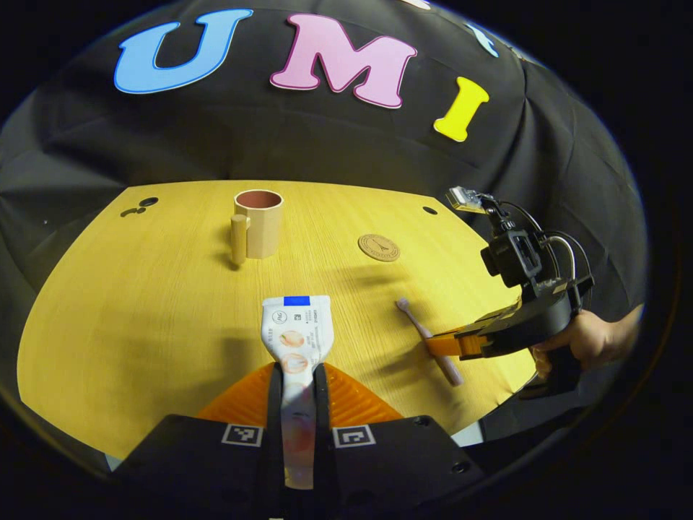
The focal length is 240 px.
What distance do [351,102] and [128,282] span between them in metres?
0.64

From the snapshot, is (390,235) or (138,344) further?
(390,235)

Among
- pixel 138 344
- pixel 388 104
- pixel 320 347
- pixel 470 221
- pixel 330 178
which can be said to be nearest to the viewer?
pixel 320 347

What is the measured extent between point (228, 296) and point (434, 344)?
11.61 inches

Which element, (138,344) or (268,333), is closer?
(268,333)

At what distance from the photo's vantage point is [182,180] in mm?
494

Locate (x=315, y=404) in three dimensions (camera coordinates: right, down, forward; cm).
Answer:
(-1.2, 8.2, 9.4)

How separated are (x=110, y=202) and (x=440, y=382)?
91.9 cm

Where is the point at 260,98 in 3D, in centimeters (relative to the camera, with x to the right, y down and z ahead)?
(-17.0, -42.6, 38.0)

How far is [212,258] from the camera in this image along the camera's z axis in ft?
1.09

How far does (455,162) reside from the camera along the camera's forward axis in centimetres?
69.0

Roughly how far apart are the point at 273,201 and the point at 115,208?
45.7 cm

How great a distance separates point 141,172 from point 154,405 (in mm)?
656

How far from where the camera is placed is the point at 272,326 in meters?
0.13

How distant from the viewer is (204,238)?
0.36 meters

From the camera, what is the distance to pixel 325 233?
0.47 meters

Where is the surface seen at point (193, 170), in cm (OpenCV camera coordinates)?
(-40.3, -28.9, 48.4)

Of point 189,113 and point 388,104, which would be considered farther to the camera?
point 388,104

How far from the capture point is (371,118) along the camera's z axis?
0.50m

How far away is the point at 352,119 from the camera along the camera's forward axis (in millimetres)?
498

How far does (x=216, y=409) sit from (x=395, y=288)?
348 mm

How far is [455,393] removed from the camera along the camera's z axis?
23.5cm

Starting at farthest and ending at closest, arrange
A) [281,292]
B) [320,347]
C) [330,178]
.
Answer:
[330,178] > [281,292] > [320,347]
